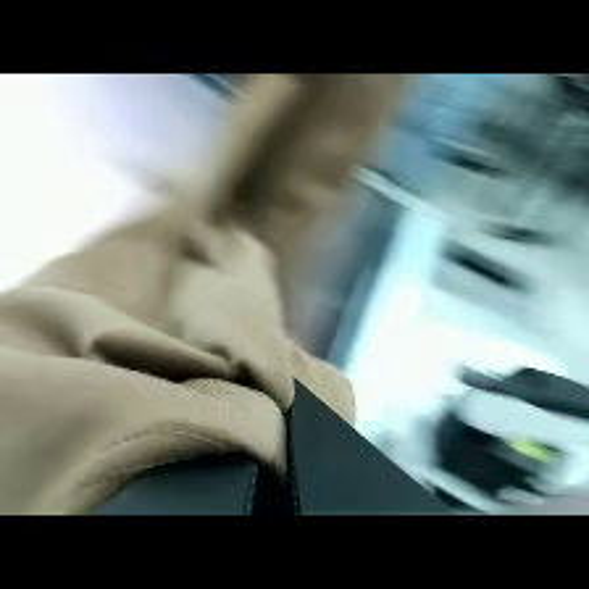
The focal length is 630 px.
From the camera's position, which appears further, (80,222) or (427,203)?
(427,203)

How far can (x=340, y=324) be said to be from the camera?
3.106ft

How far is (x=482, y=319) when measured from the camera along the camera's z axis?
1.060m

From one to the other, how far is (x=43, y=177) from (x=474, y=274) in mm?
744

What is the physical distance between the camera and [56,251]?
2.696 ft

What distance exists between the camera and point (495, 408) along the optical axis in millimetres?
748

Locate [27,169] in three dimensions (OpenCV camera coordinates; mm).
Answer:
(-351, -192, 897)

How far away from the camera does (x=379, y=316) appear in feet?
3.196

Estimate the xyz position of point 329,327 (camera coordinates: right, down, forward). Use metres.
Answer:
(0.082, 0.033, 0.936)

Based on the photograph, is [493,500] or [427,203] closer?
[493,500]

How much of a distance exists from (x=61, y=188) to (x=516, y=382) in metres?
0.662

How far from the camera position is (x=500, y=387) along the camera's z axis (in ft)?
2.468

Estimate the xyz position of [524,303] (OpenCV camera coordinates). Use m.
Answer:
(0.450, -0.002, 1.135)

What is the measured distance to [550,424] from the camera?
2.428ft

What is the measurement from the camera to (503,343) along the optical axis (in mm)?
1036

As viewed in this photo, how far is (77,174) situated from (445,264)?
0.641m

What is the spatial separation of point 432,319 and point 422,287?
6.8 centimetres

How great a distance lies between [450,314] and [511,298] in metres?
0.166

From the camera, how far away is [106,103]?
3.443 feet

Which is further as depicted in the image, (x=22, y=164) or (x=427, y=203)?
(x=427, y=203)

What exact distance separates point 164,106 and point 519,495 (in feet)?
2.706
